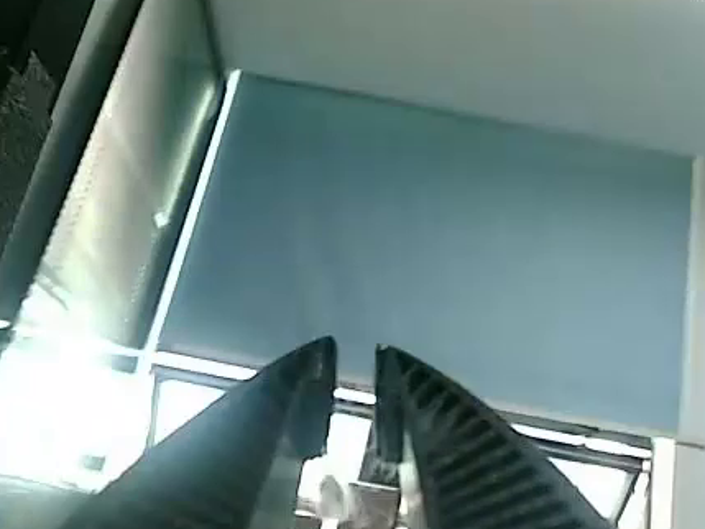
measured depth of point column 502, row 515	0.1 m
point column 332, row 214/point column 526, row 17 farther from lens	point column 332, row 214
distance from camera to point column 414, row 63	2.9 m
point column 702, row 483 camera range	2.8 m
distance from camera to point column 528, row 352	2.9 m
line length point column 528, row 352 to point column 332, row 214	1.0 m
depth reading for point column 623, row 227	3.1 m
